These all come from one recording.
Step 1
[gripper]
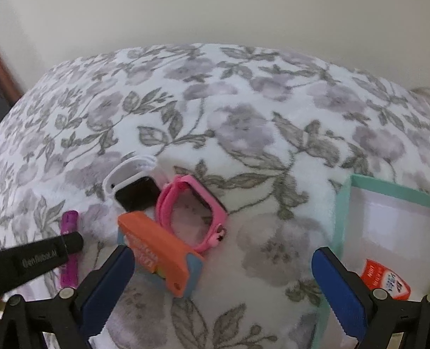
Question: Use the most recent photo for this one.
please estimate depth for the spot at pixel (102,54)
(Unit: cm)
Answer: 43 cm

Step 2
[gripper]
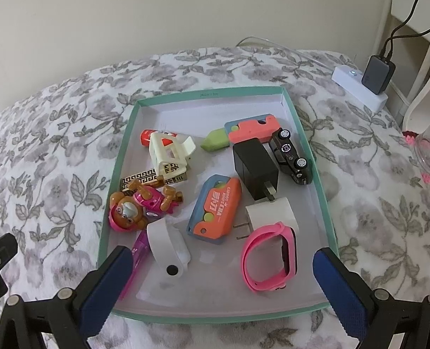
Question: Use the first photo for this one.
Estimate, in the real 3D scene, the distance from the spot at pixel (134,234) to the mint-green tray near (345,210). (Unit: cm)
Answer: 15 cm

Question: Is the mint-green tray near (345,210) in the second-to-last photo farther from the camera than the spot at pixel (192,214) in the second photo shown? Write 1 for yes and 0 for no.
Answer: 0

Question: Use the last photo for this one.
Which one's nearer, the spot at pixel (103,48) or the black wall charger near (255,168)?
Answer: the black wall charger near (255,168)

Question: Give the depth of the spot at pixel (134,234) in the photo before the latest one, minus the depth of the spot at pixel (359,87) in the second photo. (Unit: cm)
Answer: -18 cm

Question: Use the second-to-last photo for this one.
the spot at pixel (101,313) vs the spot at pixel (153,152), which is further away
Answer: the spot at pixel (153,152)

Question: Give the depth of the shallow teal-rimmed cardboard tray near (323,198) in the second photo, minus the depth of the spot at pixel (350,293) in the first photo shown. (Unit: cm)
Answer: 14 cm

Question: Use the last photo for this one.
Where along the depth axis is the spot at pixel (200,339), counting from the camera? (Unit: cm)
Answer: 16 cm

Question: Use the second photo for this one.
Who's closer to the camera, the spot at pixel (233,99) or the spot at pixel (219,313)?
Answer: the spot at pixel (219,313)

